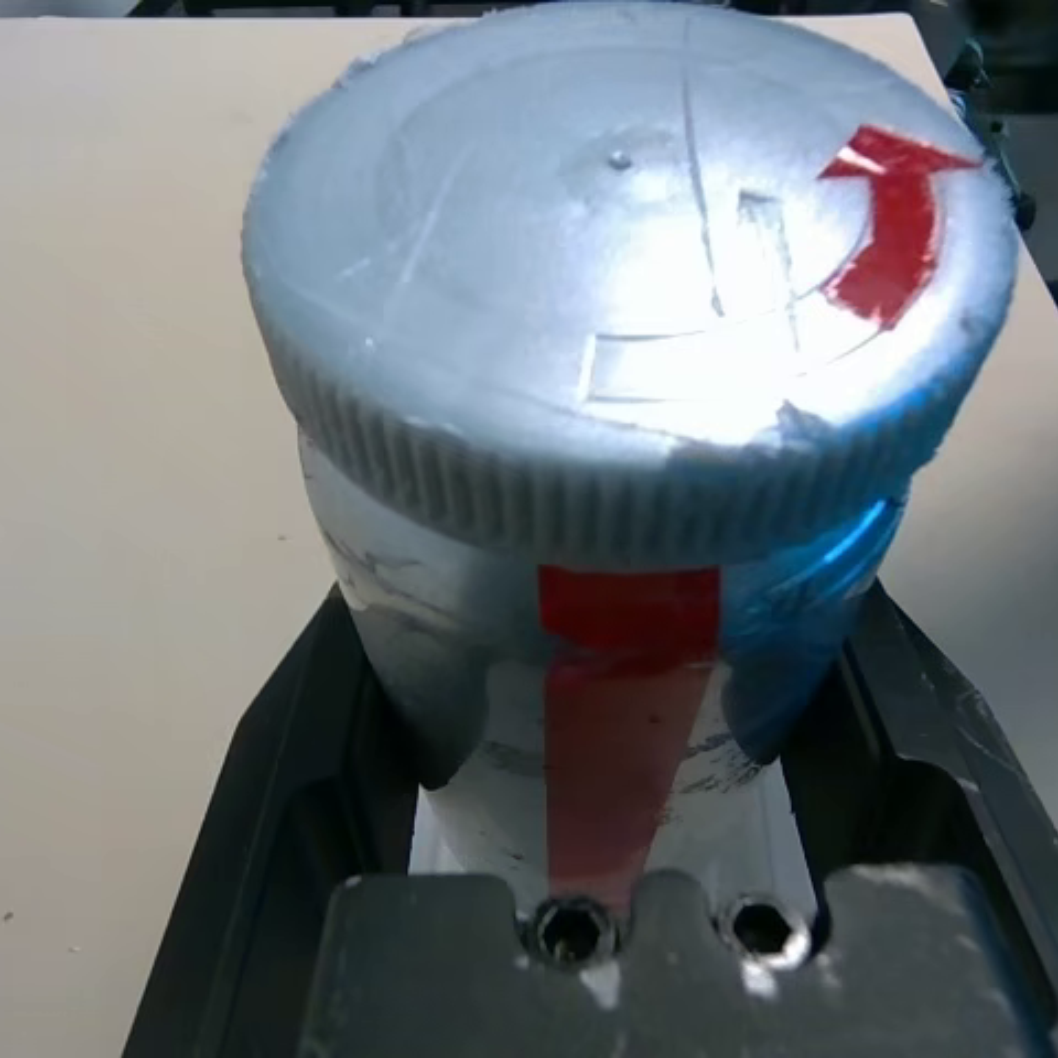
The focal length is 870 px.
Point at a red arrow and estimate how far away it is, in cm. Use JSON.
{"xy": [880, 285], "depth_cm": 5.8}
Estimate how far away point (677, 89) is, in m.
0.069
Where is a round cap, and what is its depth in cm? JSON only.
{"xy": [629, 285], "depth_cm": 5.8}
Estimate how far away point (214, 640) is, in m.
0.245
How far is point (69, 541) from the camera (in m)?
0.265
